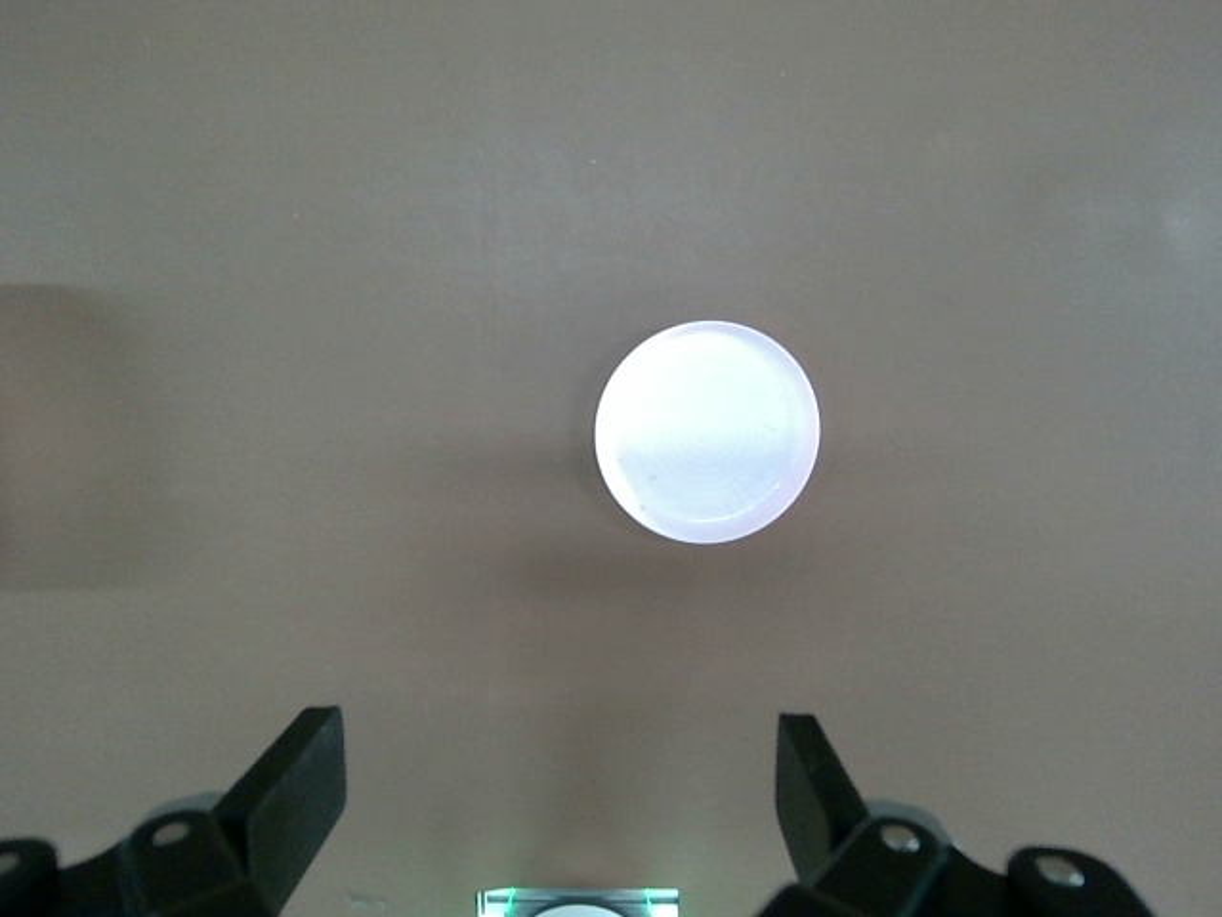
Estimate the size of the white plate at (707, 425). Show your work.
Physical size ≈ 18.5 cm
Opposite edges: (628, 511), (787, 352)
Size in pixels = √((787 − 628)² + (511 − 352)²) = 225 px
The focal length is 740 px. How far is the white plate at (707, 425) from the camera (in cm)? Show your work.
Distance from the camera = focal length × physical size ÷ size in pixels = 740 × 18.5 ÷ 225 = 60.8 cm
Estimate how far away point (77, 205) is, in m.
0.582
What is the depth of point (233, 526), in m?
0.635
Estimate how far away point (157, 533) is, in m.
0.635
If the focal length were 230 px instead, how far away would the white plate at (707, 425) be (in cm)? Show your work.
Distance from the camera = focal length × physical size ÷ size in pixels = 230 × 18.5 ÷ 225 = 18.9 cm
